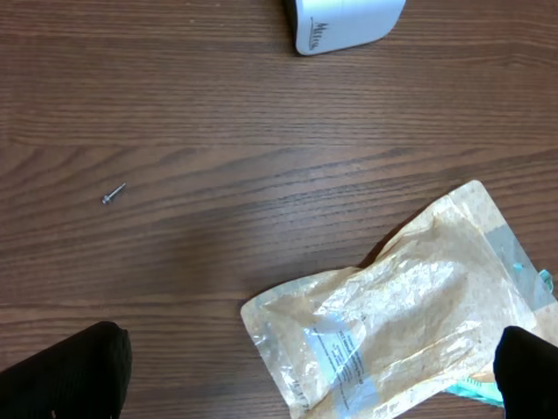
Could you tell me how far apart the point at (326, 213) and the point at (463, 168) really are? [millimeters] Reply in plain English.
That's roughly 134 millimeters.
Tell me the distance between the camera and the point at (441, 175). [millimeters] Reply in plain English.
About 329 millimeters from the camera.
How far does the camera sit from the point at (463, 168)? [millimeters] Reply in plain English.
The depth is 331 millimeters.
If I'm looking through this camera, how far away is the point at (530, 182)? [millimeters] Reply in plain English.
I'd estimate 335 millimeters.
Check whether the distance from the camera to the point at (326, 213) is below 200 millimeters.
No
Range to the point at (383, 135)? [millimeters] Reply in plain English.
About 328 millimeters from the camera.
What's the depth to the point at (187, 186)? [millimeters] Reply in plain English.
I'd say 314 millimeters.
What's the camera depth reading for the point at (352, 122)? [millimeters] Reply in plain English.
About 326 millimeters.
